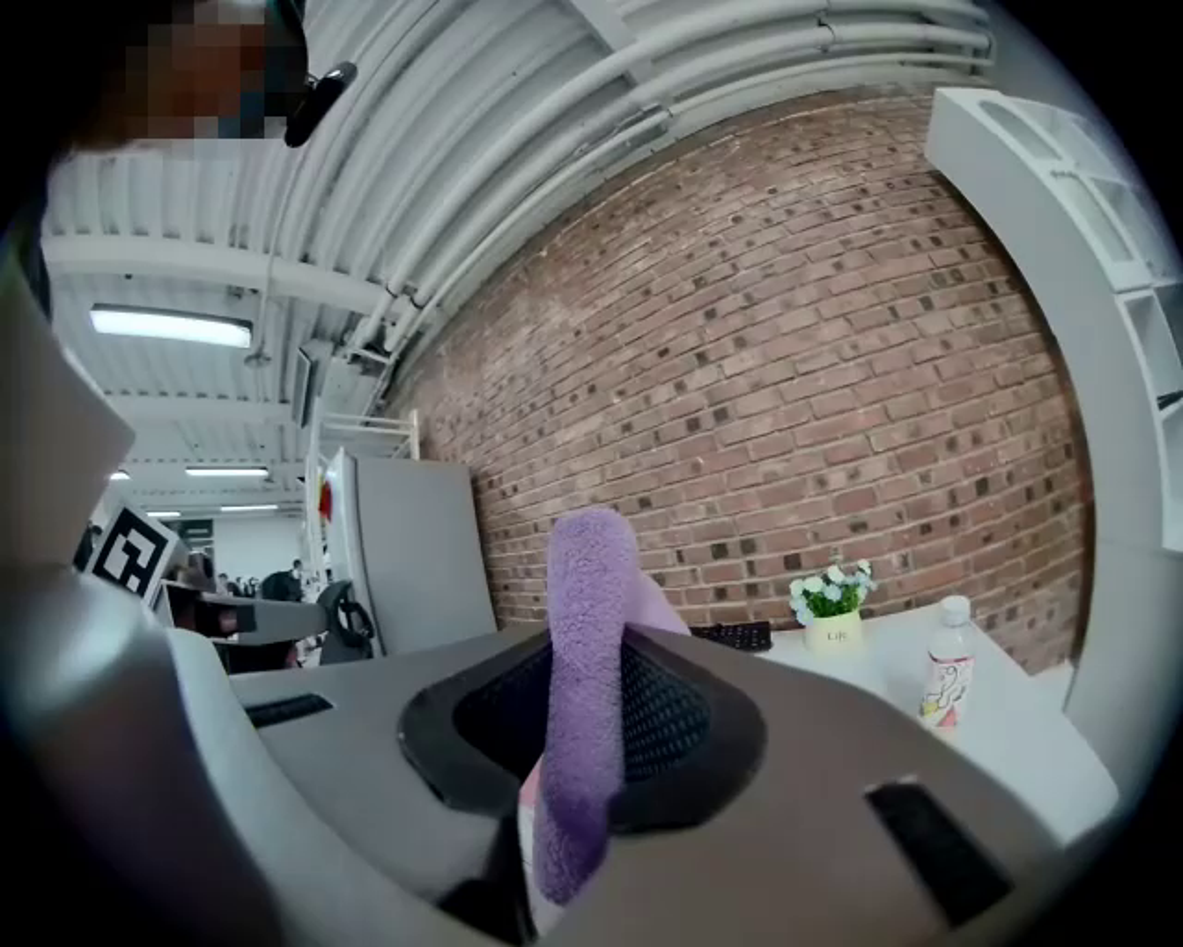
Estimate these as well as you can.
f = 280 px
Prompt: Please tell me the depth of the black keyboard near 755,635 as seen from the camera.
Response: Approx. 56.1 cm.

